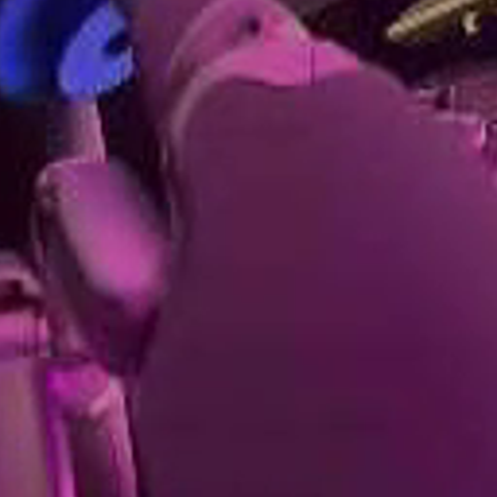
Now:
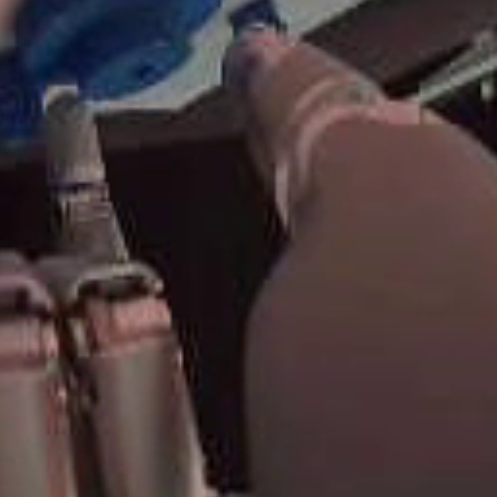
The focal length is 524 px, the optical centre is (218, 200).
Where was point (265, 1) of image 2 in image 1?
out of view
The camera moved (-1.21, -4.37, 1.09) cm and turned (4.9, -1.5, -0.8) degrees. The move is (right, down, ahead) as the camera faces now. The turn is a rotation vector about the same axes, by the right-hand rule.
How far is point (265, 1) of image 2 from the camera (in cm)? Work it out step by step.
Same point in image 1: out of view, so can't triangulate
Depth ≈ 19.4 cm
